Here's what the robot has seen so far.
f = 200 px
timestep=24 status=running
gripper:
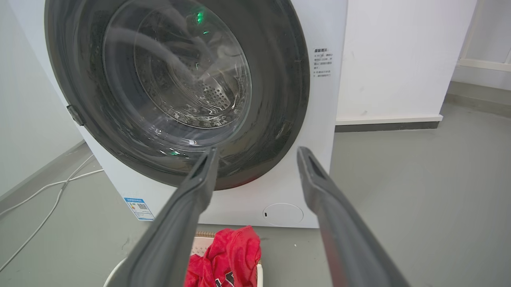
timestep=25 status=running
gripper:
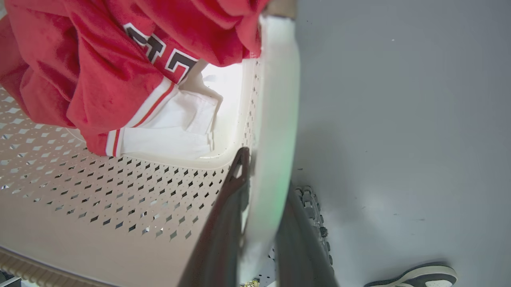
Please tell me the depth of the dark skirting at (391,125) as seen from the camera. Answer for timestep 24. Looks like 91.6 centimetres.
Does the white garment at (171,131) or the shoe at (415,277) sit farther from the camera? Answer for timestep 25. The shoe sits farther back.
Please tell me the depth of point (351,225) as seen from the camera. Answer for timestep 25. 50.7 centimetres or so.
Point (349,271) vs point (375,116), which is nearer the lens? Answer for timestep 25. Point (375,116), by the look of it.
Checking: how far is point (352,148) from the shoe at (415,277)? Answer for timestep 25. Roughly 42.7 centimetres.
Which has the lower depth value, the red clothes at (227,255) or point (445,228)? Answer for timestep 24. The red clothes at (227,255) is nearer.
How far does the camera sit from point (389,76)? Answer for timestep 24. 79.1 centimetres.
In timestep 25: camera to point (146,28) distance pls Estimated at 16.5 centimetres.
